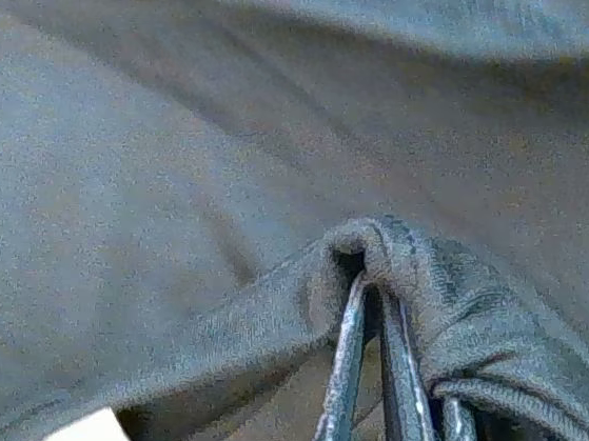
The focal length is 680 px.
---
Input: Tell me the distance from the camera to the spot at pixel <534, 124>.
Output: roughly 13.7 cm
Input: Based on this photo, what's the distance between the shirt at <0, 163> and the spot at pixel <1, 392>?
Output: roughly 6.2 cm
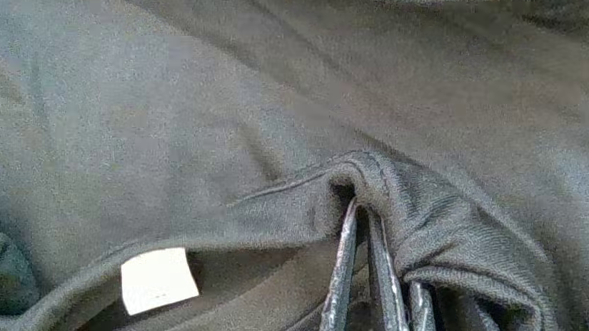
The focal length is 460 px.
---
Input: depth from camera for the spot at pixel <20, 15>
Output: roughly 19.7 cm
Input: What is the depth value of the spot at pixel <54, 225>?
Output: roughly 17.6 cm
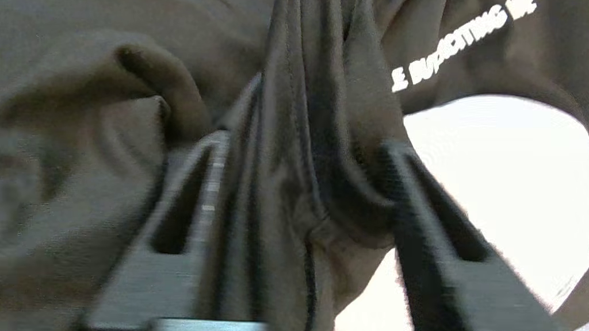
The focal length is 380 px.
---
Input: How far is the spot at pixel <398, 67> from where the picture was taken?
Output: roughly 14.0 cm
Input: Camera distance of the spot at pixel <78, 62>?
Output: roughly 10.8 cm
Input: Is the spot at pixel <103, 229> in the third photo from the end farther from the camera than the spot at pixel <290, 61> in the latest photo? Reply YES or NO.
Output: YES
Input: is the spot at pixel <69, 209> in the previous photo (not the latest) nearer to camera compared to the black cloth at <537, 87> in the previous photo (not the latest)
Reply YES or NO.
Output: NO
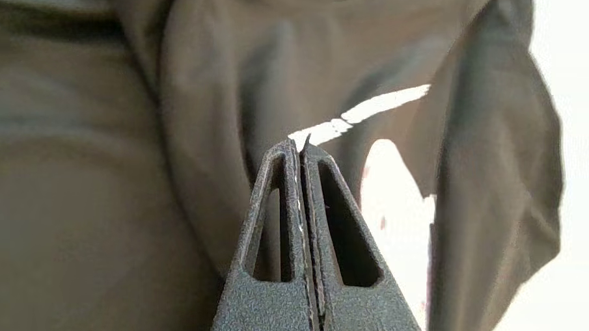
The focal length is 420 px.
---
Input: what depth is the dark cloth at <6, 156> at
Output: roughly 13.2 cm
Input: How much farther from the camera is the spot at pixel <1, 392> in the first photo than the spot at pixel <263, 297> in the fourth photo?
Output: 8.9 cm
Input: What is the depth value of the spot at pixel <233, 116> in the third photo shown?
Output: roughly 12.5 cm
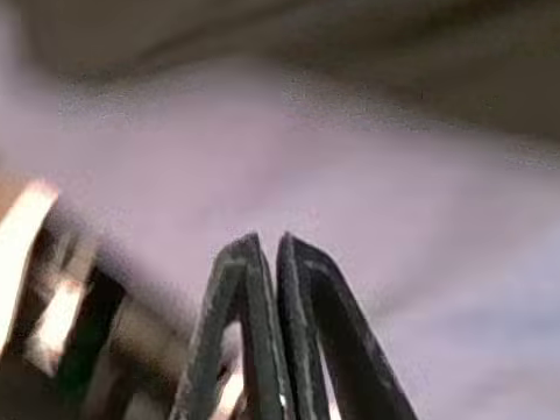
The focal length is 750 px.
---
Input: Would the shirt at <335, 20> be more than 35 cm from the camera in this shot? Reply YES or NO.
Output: NO
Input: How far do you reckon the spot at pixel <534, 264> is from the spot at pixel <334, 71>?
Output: roughly 7.3 cm
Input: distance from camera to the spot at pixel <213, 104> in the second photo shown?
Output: roughly 16.1 cm
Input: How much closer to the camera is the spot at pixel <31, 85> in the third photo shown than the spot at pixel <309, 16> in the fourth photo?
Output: 10.4 cm
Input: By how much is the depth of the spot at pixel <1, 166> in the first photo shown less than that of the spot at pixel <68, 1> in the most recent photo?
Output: 2.9 cm
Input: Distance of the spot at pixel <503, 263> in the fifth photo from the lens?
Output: roughly 20.5 cm
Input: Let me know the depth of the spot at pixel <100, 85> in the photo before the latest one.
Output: roughly 15.3 cm
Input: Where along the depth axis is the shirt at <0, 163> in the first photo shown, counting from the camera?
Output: roughly 19.3 cm
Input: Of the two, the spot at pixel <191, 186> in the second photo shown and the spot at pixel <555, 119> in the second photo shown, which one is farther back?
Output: the spot at pixel <191, 186> in the second photo shown
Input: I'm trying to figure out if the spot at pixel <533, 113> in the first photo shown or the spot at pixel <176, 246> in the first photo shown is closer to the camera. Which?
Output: the spot at pixel <533, 113> in the first photo shown
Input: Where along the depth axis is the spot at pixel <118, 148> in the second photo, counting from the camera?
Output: roughly 17.0 cm
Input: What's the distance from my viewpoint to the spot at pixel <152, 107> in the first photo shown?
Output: roughly 18.6 cm
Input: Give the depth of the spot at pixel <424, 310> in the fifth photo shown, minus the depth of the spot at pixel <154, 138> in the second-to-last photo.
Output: 4.7 cm
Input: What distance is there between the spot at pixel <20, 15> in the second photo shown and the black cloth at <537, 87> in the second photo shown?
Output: roughly 19.1 cm
